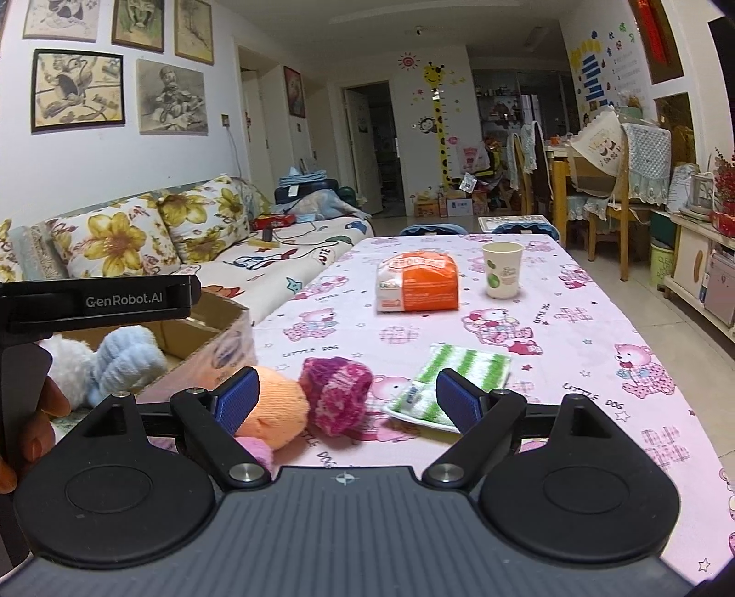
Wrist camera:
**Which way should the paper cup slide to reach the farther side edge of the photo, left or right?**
left

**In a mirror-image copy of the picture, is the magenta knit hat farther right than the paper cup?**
yes

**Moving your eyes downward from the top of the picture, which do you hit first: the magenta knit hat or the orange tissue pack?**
the orange tissue pack

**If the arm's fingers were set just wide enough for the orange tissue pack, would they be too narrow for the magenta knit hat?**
no

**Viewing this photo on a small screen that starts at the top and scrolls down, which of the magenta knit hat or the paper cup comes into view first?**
the paper cup

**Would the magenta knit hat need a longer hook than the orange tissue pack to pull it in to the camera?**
no

